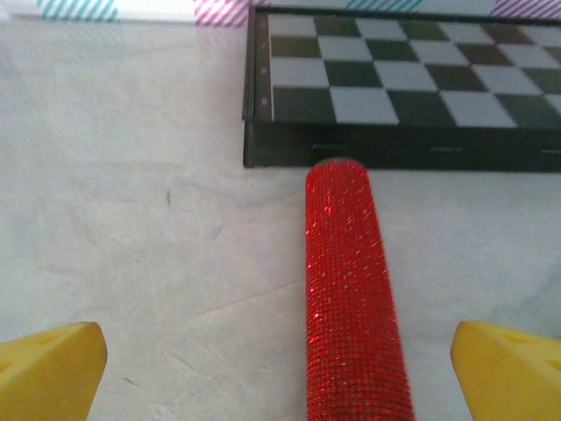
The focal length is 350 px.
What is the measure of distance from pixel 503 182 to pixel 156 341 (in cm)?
25.2

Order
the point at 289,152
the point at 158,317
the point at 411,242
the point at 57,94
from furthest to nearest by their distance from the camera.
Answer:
1. the point at 57,94
2. the point at 289,152
3. the point at 411,242
4. the point at 158,317

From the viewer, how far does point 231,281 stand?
18.6 centimetres

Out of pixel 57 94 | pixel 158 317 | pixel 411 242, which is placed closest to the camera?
pixel 158 317

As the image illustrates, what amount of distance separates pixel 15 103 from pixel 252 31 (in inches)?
8.00

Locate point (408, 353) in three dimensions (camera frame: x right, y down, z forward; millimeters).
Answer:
(65, 69, 166)

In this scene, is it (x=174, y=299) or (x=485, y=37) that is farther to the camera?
(x=485, y=37)

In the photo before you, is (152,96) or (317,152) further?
(152,96)

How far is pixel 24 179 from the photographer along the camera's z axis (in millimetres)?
226

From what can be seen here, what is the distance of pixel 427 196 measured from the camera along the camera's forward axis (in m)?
0.235

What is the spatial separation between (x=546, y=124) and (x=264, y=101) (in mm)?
189

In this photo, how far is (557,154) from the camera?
240mm

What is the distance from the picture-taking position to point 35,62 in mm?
321

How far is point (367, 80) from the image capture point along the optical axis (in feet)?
0.821

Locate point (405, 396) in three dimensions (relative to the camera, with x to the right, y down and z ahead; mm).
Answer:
(47, 66, 122)

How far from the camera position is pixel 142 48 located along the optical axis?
0.348 m

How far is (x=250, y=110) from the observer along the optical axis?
0.706 feet

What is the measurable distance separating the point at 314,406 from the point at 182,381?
6.3cm

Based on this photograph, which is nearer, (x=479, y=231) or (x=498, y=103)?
(x=479, y=231)

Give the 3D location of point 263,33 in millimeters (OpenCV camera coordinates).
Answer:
(-10, -150, 289)

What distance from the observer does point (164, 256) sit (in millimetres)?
194

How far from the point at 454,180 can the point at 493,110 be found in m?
0.053

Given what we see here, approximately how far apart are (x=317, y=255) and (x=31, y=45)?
0.370 meters
